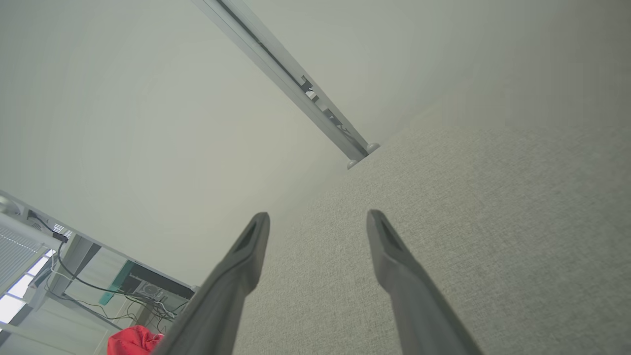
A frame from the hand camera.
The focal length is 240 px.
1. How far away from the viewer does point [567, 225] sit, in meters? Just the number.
0.147
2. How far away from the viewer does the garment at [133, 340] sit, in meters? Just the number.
0.432
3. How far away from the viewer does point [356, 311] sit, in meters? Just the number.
0.220
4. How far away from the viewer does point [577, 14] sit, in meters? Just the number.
0.258
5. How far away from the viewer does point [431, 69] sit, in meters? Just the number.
0.568
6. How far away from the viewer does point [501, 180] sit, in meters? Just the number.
0.199
